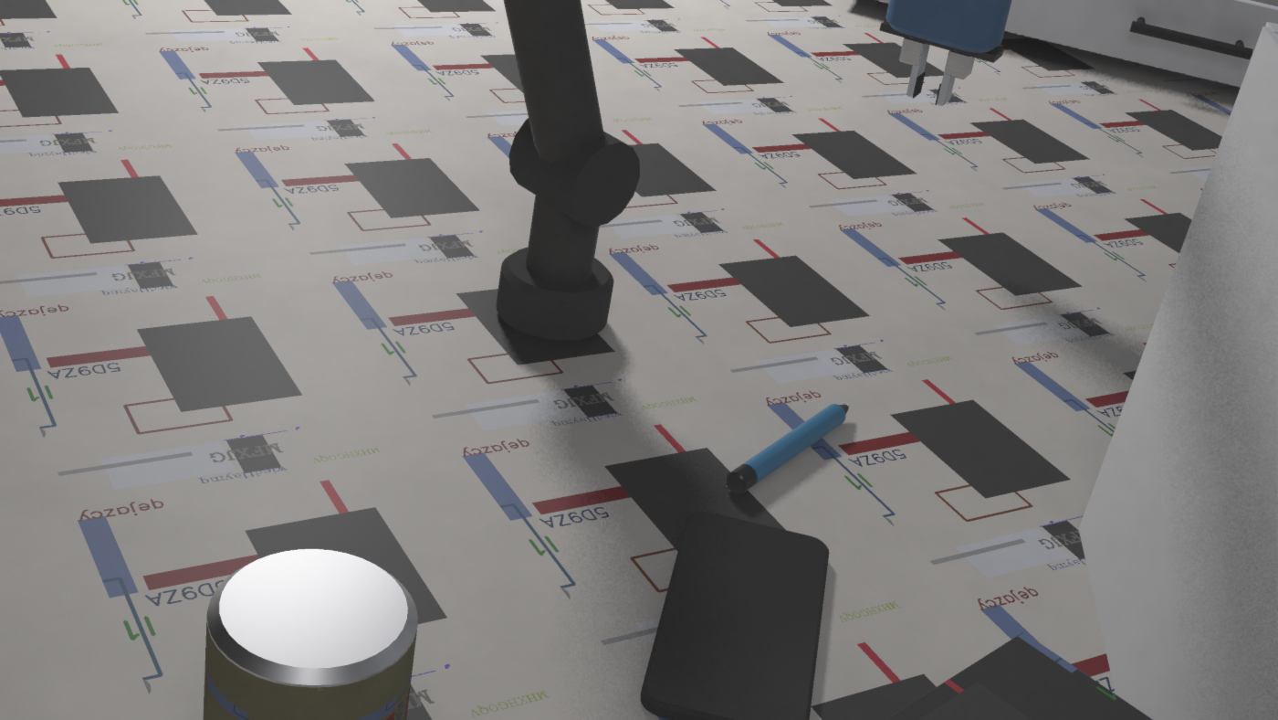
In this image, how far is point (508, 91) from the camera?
134.4 cm

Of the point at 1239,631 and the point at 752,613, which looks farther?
the point at 752,613

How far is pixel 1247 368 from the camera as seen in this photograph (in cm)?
68.8

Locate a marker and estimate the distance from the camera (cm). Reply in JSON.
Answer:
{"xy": [785, 449], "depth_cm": 90.0}

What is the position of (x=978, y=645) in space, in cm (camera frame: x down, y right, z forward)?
(14.2, 16.8, 79.3)

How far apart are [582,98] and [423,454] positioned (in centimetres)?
22.3

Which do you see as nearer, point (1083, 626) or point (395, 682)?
point (395, 682)

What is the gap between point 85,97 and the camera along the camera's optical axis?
1.192 metres

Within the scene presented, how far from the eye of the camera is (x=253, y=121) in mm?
1205

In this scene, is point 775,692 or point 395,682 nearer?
point 395,682

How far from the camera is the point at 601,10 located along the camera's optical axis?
62.04 inches

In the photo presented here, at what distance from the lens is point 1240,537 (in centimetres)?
65.8

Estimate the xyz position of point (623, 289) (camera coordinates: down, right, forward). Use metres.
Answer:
(-0.047, -0.011, 1.065)

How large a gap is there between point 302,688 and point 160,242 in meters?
0.545

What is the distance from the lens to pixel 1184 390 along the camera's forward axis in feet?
2.510

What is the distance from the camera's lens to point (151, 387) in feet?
2.859

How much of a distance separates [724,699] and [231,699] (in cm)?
24.5

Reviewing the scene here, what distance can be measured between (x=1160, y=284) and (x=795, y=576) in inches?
21.53
